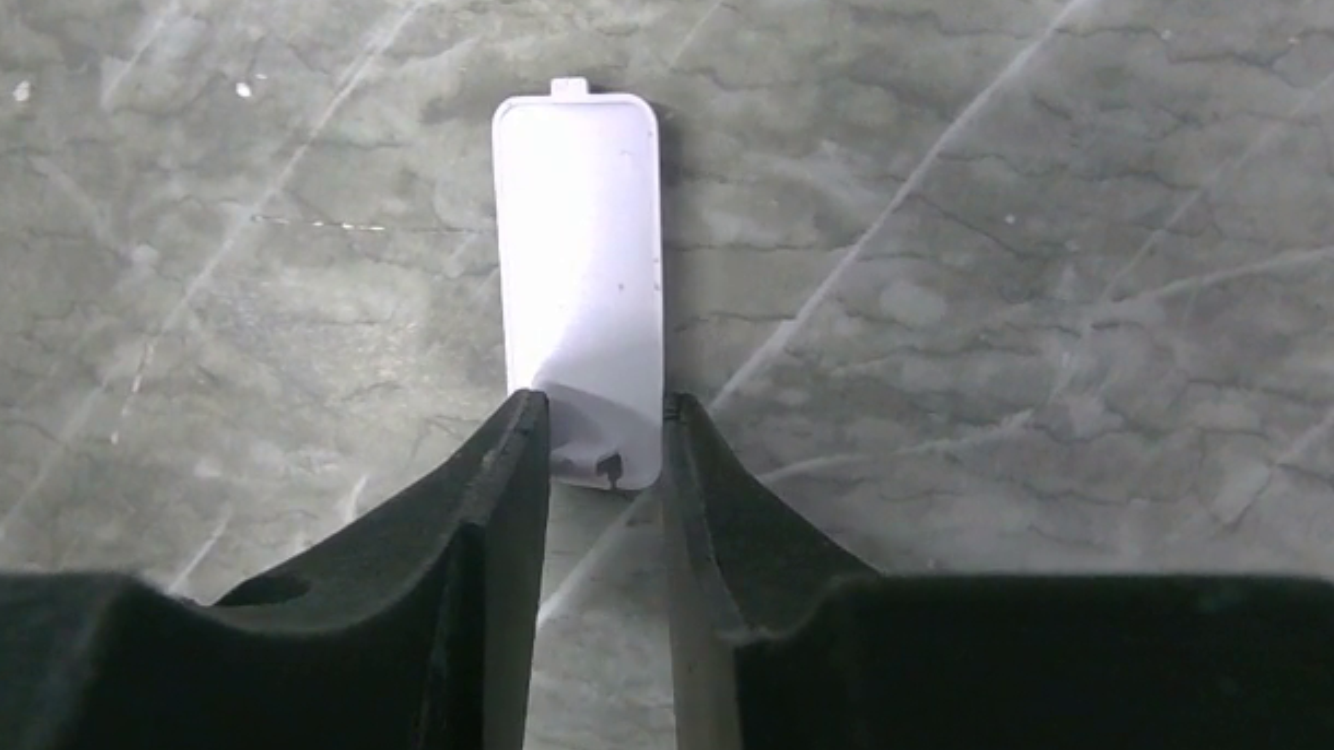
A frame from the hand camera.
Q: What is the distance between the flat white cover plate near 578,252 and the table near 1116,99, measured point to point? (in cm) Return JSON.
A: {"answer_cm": 8.3}
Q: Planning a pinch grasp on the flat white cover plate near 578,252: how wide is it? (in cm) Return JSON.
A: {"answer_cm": 2.5}
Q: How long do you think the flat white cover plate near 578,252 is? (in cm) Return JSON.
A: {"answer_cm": 6.4}
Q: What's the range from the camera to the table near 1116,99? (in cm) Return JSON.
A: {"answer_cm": 13.9}
